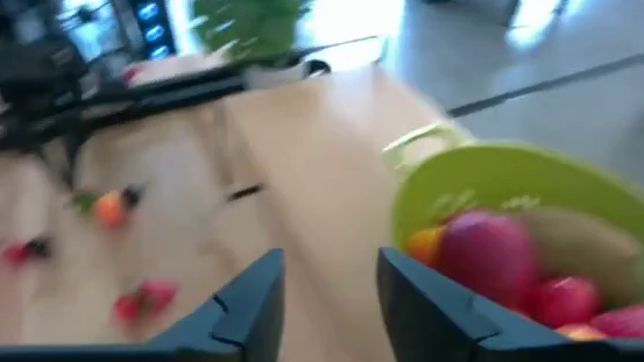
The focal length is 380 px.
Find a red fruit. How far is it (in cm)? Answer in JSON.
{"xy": [565, 303], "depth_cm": 17.1}
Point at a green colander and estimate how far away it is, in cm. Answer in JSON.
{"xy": [489, 176], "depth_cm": 24.5}
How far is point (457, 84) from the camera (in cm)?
231.2
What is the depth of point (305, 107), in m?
0.377
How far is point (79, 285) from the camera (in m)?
0.403
